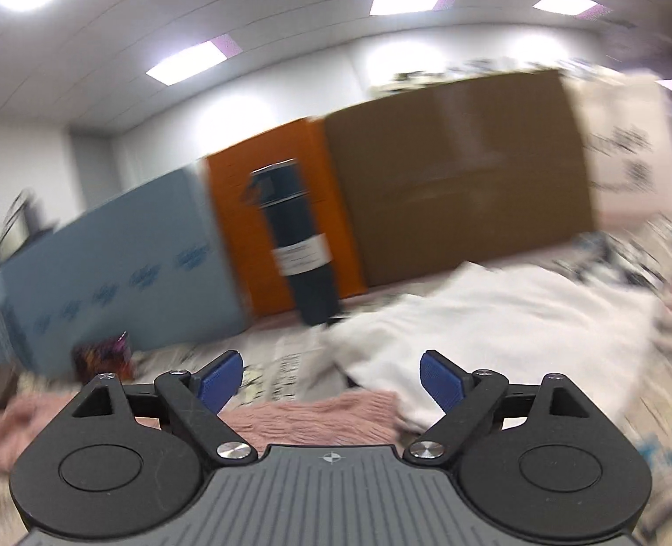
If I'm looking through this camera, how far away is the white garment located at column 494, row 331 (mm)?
~250 millimetres
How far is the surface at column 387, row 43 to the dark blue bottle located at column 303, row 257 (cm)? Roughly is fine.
~409 centimetres
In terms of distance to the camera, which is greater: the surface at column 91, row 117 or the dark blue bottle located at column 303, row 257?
the surface at column 91, row 117
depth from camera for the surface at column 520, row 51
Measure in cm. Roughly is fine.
~314 centimetres
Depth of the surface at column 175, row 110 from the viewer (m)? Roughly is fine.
~3.53 metres
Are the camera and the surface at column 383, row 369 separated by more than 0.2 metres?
yep
